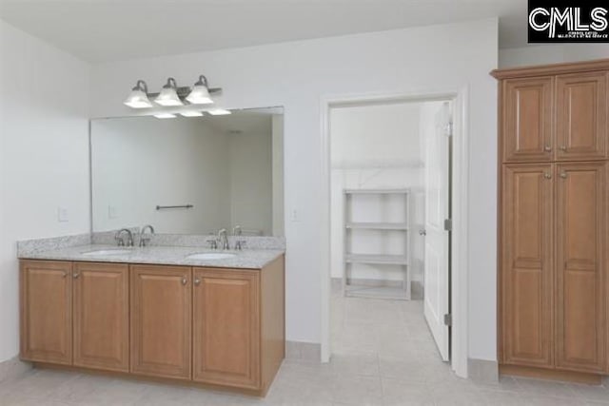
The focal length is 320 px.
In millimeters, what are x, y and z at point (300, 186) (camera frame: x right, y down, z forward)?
(-32, -123, 2441)

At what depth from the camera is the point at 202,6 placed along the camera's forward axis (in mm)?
1999

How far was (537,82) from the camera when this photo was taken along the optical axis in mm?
2062

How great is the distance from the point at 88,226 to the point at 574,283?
145 inches

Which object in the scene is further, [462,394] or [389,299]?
[389,299]

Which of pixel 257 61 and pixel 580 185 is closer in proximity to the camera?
pixel 580 185

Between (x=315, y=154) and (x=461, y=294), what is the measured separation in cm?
141

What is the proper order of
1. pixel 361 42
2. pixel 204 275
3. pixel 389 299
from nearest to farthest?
pixel 204 275 < pixel 361 42 < pixel 389 299

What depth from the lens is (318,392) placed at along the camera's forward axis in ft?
6.73

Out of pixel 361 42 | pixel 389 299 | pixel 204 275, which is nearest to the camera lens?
pixel 204 275

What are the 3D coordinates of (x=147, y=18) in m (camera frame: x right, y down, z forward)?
(-1.03, -1.22, 2.12)

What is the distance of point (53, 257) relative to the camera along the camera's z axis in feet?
7.25

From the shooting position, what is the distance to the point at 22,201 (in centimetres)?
228

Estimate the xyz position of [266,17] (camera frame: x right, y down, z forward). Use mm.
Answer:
(-247, -1220, 2119)

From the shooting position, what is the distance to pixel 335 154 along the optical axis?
4488 millimetres

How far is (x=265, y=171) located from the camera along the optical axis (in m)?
2.57

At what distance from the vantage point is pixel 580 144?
2.01 meters

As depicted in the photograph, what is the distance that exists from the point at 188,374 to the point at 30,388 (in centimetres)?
107

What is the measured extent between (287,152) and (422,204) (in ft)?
7.53

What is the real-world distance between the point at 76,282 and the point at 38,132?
1171mm

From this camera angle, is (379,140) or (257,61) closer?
(257,61)

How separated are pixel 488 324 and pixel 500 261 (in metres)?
0.44

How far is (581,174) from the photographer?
201 centimetres
